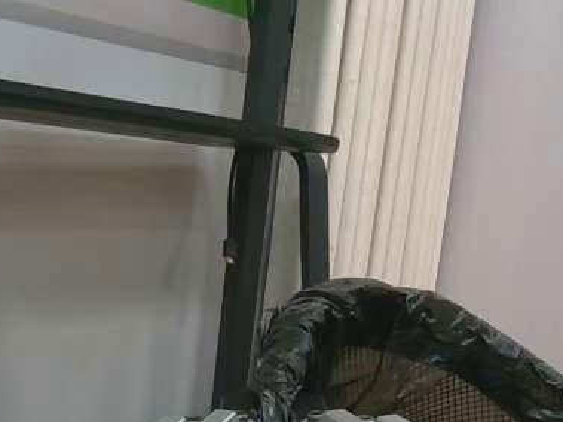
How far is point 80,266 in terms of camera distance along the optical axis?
2.783 ft

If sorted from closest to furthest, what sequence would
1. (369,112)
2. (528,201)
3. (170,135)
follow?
(170,135) → (369,112) → (528,201)

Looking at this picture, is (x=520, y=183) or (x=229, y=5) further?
(x=520, y=183)

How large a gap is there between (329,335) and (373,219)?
31.45 inches

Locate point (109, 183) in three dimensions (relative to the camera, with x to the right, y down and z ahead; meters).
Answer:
(-0.258, -0.041, 0.865)

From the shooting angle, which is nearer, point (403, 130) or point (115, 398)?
point (115, 398)

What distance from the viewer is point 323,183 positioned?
81.4cm

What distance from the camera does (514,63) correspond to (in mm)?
1122

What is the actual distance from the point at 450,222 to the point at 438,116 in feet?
0.713

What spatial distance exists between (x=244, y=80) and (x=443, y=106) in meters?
0.378

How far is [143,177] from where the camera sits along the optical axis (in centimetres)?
90.2

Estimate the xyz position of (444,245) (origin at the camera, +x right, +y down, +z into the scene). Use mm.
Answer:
(329, 73, 1207)

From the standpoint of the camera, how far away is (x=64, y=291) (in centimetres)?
83.6

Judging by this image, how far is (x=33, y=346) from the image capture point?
2.662 feet

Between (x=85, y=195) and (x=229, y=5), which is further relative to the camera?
(x=229, y=5)

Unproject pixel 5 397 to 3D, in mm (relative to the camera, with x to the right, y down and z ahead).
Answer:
(-397, 267, 790)

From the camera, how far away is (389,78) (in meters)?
1.021

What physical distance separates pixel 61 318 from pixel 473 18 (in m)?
0.933

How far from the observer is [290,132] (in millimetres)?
693

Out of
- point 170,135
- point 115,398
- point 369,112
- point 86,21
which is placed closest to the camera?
point 170,135

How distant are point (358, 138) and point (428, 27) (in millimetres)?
250

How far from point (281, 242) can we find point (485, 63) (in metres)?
0.537

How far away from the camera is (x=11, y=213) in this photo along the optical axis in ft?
2.538
